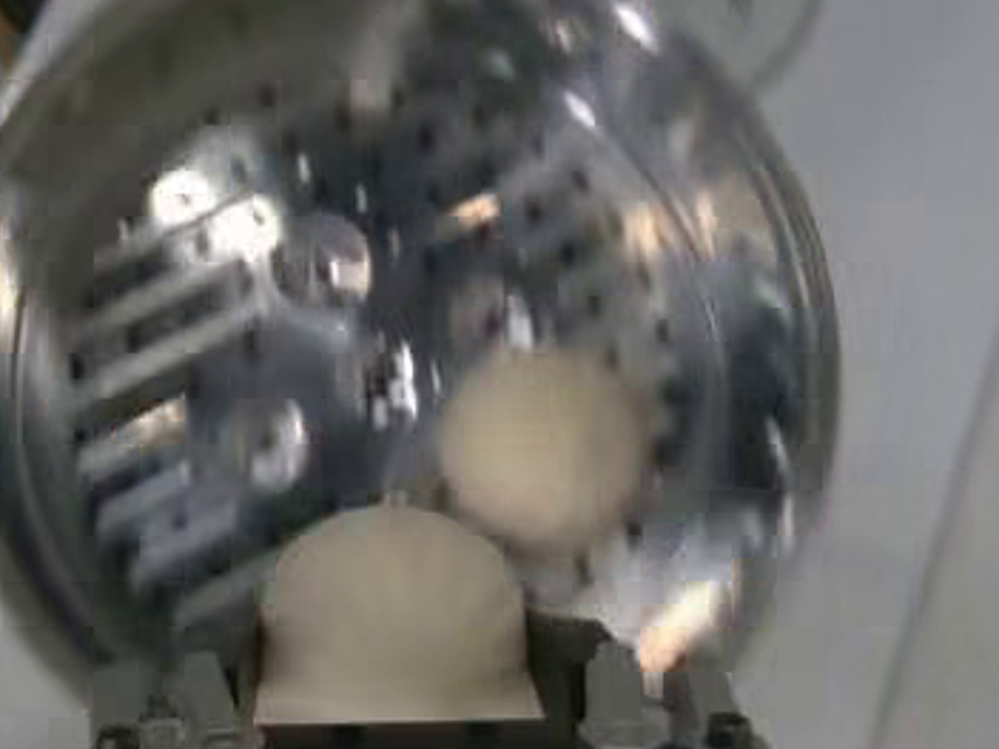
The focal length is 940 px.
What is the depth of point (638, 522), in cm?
37.0
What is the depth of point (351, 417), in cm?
36.9
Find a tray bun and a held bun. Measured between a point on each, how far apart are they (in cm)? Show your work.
Tray bun: pixel (542, 442), depth ≈ 33.1 cm
Held bun: pixel (394, 610), depth ≈ 22.7 cm
Difference across the image ≈ 6.8 cm
Depth difference = 33.1 - 22.7 = 10.4 cm
Total distance = √(difference across the image² + depth difference²) = √(6.8² + 10.4²) = 12.4 cm
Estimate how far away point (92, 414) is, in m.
0.359
